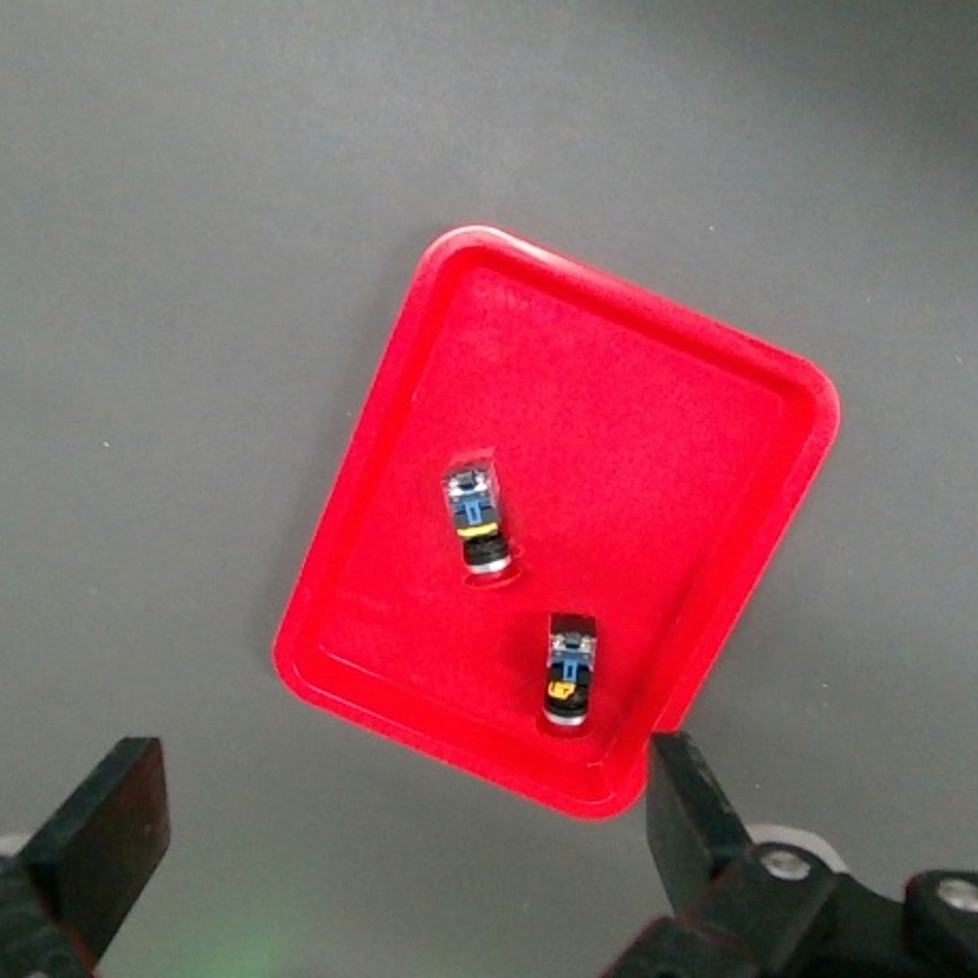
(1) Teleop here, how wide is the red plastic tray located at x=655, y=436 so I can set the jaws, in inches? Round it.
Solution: That'd be about 10 inches.
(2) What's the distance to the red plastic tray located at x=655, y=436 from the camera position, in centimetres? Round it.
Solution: Maybe 52 centimetres.
